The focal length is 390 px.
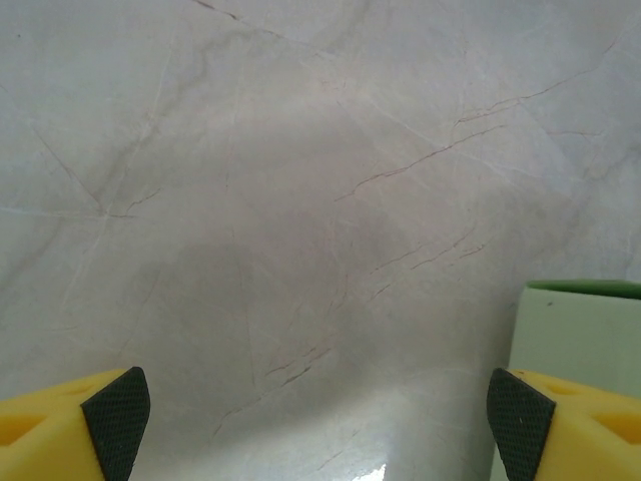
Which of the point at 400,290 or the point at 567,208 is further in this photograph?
the point at 567,208

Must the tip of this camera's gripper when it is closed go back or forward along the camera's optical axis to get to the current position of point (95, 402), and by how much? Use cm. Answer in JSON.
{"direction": "back", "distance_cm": 2.0}

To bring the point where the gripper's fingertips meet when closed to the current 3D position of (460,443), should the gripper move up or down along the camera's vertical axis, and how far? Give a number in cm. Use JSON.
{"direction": "down", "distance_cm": 3.1}

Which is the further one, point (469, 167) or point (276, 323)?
point (469, 167)

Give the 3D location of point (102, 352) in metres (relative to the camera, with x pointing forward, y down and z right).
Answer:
(0.102, 0.029, -0.056)

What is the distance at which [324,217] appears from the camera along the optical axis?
0.12 m

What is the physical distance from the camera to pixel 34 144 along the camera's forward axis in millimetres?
102

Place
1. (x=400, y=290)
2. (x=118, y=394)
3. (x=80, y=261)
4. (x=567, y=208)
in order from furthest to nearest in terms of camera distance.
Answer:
(x=567, y=208), (x=400, y=290), (x=80, y=261), (x=118, y=394)

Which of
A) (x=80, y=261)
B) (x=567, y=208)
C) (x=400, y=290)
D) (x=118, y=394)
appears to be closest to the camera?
(x=118, y=394)

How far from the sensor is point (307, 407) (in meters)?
0.12

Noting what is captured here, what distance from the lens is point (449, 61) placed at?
0.461 ft

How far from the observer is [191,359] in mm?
108

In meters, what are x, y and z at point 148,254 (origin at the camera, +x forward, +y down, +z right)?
(0.107, 0.003, -0.045)

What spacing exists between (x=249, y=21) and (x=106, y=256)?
8.2 centimetres

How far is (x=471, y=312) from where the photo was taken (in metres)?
0.13

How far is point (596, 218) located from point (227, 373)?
0.489 ft

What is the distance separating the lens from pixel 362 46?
0.13 meters

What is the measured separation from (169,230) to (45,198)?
0.03m

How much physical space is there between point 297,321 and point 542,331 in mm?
76

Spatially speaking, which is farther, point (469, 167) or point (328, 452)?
point (469, 167)

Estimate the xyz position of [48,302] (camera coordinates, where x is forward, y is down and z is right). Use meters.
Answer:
(0.100, 0.015, -0.068)

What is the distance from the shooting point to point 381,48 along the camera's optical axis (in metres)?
0.13

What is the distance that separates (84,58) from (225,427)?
10.9cm

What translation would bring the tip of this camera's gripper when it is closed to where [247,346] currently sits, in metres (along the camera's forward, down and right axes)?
(0.020, -0.005, -0.020)

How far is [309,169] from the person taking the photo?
0.12 m

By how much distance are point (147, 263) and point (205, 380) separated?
0.04 meters

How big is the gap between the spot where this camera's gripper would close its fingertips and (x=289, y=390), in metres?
0.03
